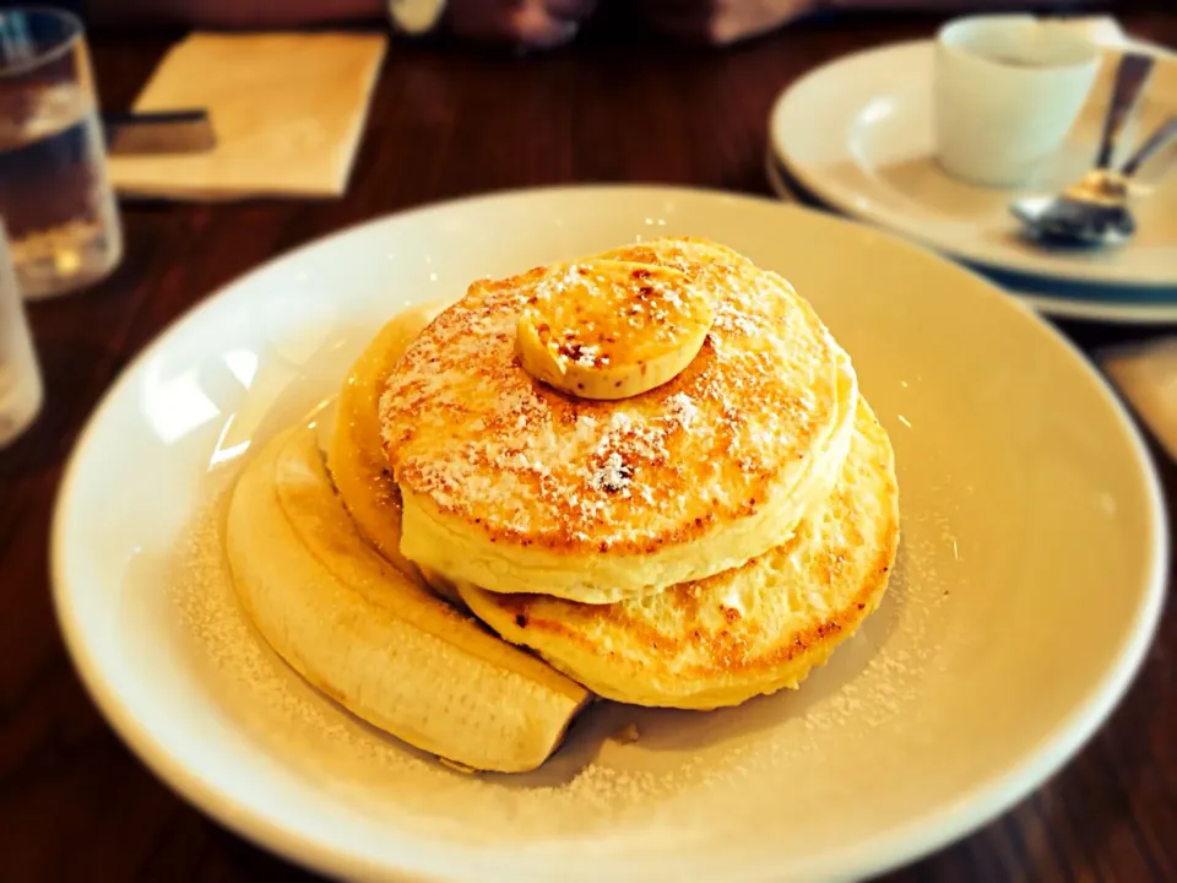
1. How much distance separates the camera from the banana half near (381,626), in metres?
Looks like 0.350 m.
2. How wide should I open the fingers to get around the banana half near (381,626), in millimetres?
I'd say 33 mm.
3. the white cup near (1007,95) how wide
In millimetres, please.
Around 61 mm, I'd say.
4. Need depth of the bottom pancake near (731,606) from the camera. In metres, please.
Somewhere near 0.350 m.
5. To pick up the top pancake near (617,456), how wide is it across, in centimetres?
That'd be about 11.2 cm.
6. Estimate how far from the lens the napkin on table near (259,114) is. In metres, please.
It's roughly 0.651 m from the lens.
